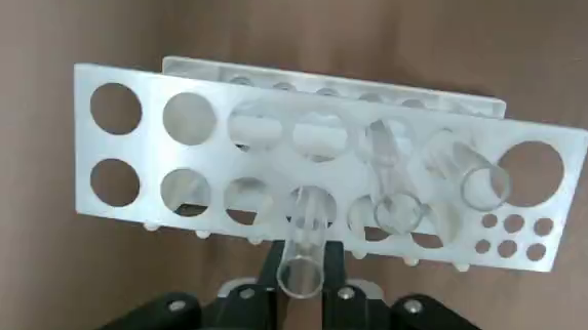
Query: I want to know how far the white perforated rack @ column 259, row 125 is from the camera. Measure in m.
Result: 0.177 metres.
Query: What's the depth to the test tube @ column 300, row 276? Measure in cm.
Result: 13.0 centimetres.
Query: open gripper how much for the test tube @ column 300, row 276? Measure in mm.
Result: 14 millimetres.
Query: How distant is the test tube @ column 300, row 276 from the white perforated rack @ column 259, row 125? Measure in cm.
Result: 7.2 centimetres.
